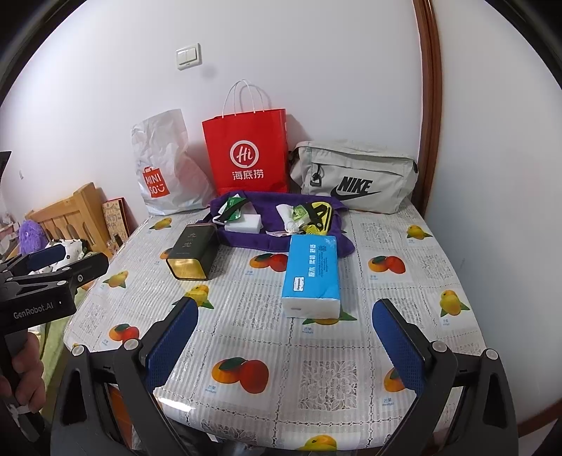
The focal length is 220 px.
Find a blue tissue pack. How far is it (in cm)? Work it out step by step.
Location: (311, 285)
Edge pixels: (285, 276), (338, 276)
Apparent size = 338 - 285 = 53 px
Physical size ≈ 8.5 cm
Depth = focal length · physical size / apparent size = 220 · 8.5 / 53 = 35.3 cm
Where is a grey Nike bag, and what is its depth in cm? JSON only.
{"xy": [365, 176], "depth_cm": 54.3}
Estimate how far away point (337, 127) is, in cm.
63.4
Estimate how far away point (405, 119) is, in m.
0.584
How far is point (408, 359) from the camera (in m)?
0.068
